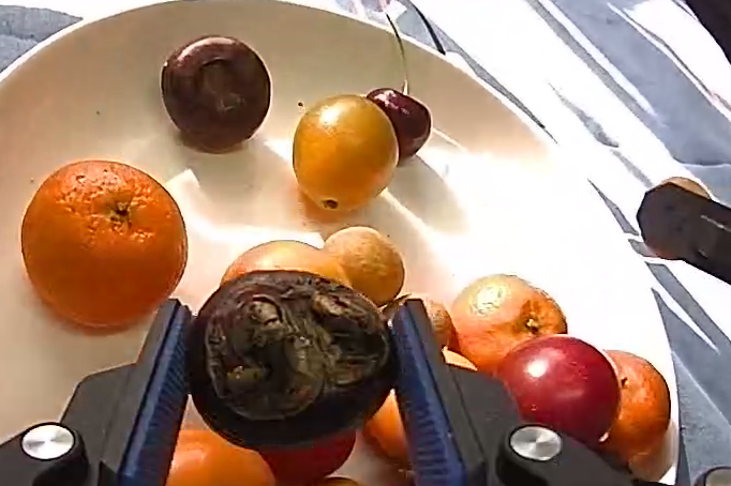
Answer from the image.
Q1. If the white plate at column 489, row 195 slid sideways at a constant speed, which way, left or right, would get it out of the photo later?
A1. left

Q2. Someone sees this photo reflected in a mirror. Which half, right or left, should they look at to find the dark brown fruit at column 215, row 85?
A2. right

